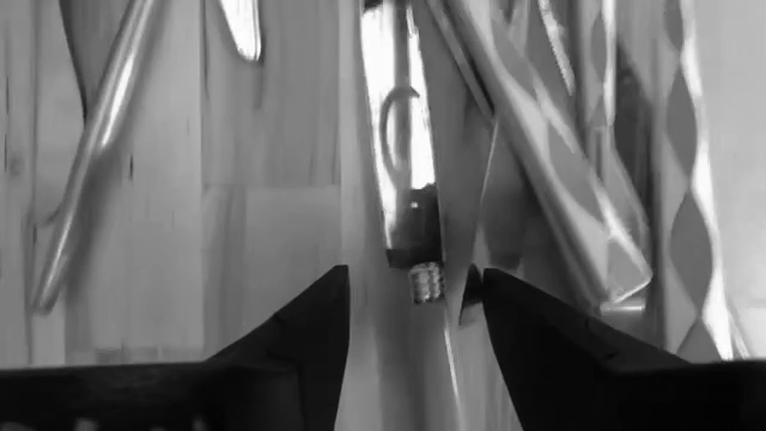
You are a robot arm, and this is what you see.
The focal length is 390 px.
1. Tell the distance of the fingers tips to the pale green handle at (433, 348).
Roughly 2.0 cm
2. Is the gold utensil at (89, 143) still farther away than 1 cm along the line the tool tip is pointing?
Yes
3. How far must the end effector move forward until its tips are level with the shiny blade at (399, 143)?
Roughly 1.9 cm
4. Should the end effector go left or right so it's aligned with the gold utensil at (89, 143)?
Left
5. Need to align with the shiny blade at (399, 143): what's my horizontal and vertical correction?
Left 0.8 cm, then up 3.5 cm
